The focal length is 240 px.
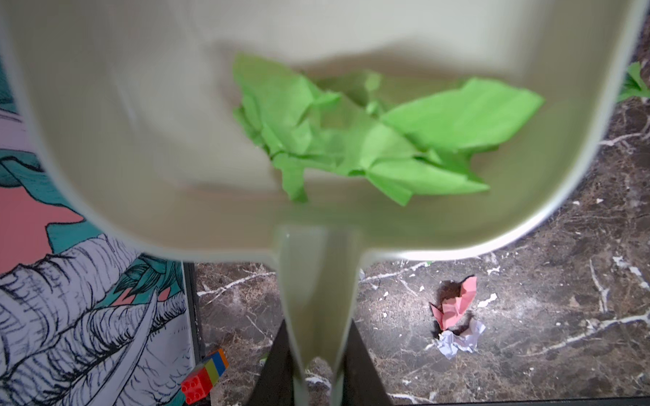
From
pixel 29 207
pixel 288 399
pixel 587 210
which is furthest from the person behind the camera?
pixel 587 210

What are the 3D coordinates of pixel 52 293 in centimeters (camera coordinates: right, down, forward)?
(-31.8, 9.8, 27.9)

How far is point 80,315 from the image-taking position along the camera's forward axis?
0.31 meters

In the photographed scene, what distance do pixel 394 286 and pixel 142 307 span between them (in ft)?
1.34

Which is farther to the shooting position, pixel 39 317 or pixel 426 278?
pixel 426 278

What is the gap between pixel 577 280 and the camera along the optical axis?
366mm

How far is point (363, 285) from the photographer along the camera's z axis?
1.317 feet

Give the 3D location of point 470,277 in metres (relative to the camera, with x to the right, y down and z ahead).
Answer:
(0.219, 0.105, 0.381)

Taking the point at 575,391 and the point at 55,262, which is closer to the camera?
the point at 55,262

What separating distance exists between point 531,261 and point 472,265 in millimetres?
81

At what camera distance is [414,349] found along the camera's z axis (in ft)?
1.30

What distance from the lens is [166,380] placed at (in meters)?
0.43

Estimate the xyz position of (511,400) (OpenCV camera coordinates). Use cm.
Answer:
(27.4, 27.2, 38.2)

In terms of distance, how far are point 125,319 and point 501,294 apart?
564 millimetres

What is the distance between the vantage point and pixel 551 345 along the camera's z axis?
1.223 ft

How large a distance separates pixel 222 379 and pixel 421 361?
0.34 meters

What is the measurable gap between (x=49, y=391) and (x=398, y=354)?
44.0 cm

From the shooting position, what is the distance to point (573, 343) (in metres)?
0.37

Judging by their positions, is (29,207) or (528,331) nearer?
(29,207)

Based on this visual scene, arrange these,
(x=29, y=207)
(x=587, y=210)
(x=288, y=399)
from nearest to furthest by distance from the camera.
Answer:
(x=288, y=399), (x=29, y=207), (x=587, y=210)

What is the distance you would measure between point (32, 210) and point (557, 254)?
68.0 cm

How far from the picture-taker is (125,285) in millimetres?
370

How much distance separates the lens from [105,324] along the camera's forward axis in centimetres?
33.6
